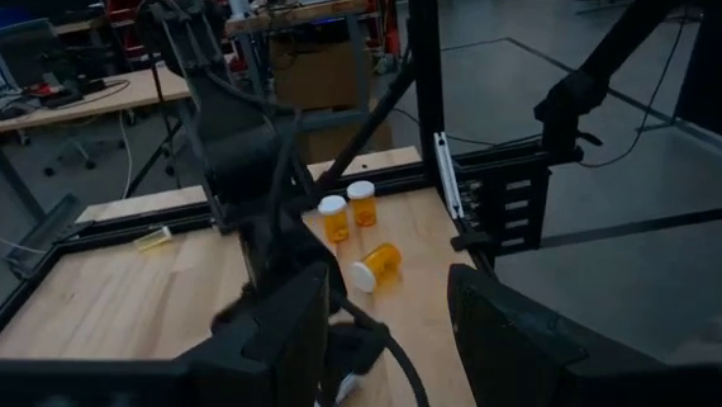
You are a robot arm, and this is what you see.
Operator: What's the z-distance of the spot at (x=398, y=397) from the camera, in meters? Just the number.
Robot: 0.44
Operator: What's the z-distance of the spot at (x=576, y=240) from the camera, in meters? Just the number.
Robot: 1.86
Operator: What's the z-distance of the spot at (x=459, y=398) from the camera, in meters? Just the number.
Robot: 0.43
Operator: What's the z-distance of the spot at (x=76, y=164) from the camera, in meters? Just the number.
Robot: 3.42
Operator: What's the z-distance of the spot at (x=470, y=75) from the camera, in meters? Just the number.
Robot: 3.94
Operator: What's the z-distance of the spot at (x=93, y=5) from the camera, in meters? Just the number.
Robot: 3.77
